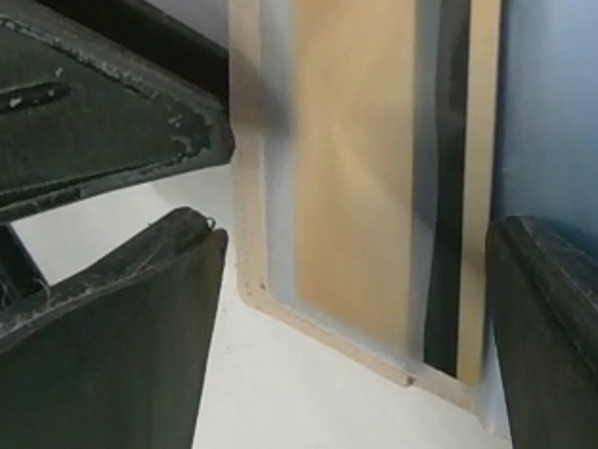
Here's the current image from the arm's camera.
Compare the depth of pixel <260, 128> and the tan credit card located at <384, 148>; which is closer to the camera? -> the tan credit card located at <384, 148>
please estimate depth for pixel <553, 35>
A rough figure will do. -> 134 mm
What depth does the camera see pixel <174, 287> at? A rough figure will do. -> 121 mm
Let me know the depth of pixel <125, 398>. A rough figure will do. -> 98 mm
